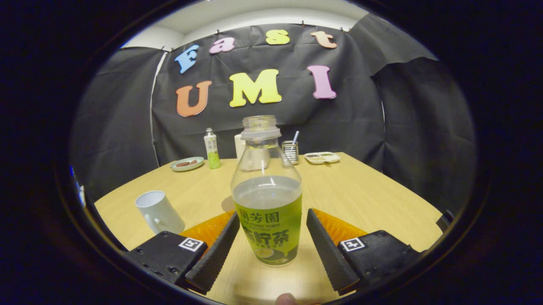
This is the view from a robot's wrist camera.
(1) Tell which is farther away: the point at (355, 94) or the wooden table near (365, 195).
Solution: the point at (355, 94)
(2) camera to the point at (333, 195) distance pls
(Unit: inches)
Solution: 12.0 inches
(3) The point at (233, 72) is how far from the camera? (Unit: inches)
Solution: 29.8 inches
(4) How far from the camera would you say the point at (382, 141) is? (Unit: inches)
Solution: 27.5 inches
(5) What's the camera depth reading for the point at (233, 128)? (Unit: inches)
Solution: 32.9 inches
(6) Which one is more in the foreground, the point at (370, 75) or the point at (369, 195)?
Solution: the point at (369, 195)
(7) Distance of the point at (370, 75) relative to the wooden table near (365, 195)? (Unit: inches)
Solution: 37.8 inches
